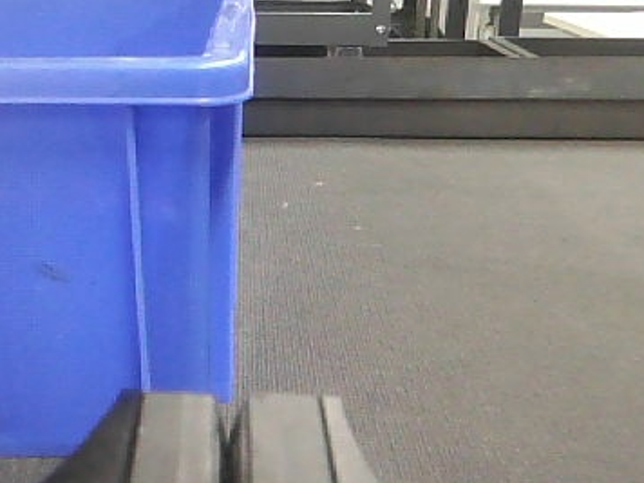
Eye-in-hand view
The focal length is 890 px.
Given the spot at pixel (438,192) and the spot at pixel (599,270), return the one closer to the camera.

the spot at pixel (599,270)

Depth of the spot at pixel (140,255) from the viewer? I need it in cm. Round it. Write numbers in words.

thirty-three centimetres

I need the actual distance from the spot at pixel (438,192) to the spot at pixel (49,263), not the on-screen one. I need it in cm. Round it. Write numbers in words.

fifty-two centimetres

Find the depth of the spot at pixel (49,263). I need it in cm. Round it. Write numbers in words.

thirty-three centimetres

distance from camera to the spot at pixel (577,172)? I need it in cm. Round it. Write numbers in words.

eighty-eight centimetres

Estimate the camera's range to the spot at pixel (483,342). I need it in cm. Round it. Write numbers in words.

fifty-two centimetres

If I'm looking through this camera, how far away is the spot at pixel (322,228)? I need it in cm. Round it. Write numbers in words.

seventy centimetres

